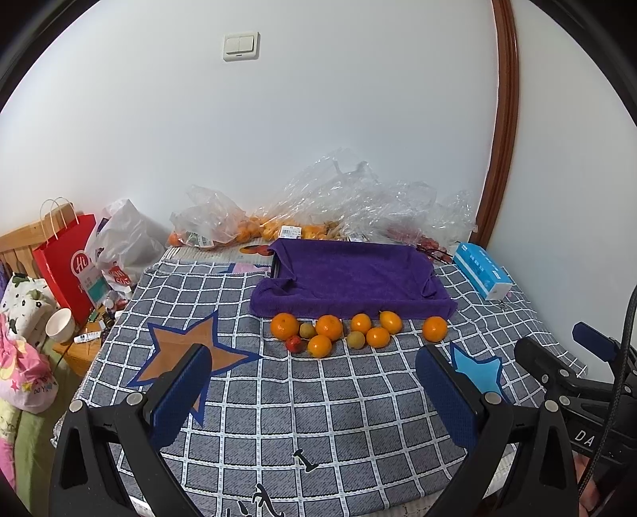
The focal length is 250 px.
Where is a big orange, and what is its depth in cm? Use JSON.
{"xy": [284, 325], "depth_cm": 34.2}
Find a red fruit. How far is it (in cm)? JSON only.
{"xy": [293, 343], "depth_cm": 32.5}
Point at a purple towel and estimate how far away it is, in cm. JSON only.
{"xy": [323, 277], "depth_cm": 48.2}
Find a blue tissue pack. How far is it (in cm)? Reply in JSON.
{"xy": [485, 275], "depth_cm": 45.1}
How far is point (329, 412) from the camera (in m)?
0.257
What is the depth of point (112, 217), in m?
0.434
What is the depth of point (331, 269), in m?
0.509
